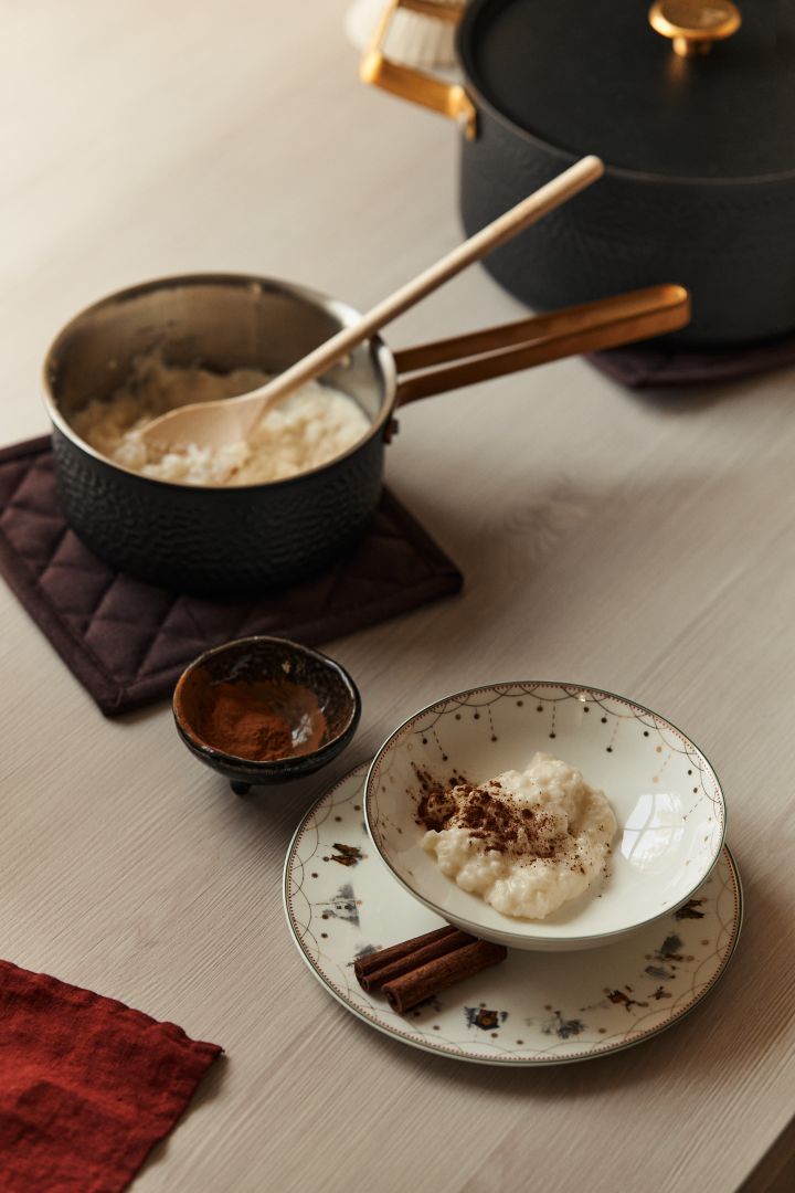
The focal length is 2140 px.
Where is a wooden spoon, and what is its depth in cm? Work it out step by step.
Pixel: (258, 400)
Opposite edges: (159, 450), (602, 167)
Span in the image = sqrt((602 - 159)^2 + (450 - 167)^2) = 526 px
True span: about 25.6 cm
Depth = focal length * true span / span in the image = 2140 * 25.6 / 526 = 104.2 cm
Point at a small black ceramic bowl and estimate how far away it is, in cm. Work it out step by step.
Pixel: (273, 695)
Opposite edges: (173, 701), (359, 711)
Span in the image = sqrt((359 - 173)^2 + (711 - 701)^2) = 186 px
True span: about 8.3 cm
Depth = focal length * true span / span in the image = 2140 * 8.3 / 186 = 95.5 cm
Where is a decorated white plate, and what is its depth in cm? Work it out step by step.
Pixel: (516, 986)
Opposite edges: (287, 908), (699, 1001)
Span in the image = sqrt((699 - 287)^2 + (1001 - 908)^2) = 422 px
True span: about 17.4 cm
Depth = focal length * true span / span in the image = 2140 * 17.4 / 422 = 88.2 cm
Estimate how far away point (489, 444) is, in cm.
115.0
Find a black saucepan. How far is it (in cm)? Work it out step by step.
Pixel: (273, 341)
Opposite edges: (59, 479), (688, 303)
Span in the image = sqrt((688 - 59)^2 + (479 - 303)^2) = 653 px
True span: about 32.4 cm
Depth = focal length * true span / span in the image = 2140 * 32.4 / 653 = 106.2 cm
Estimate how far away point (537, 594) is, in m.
1.063
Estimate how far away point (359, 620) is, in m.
1.036
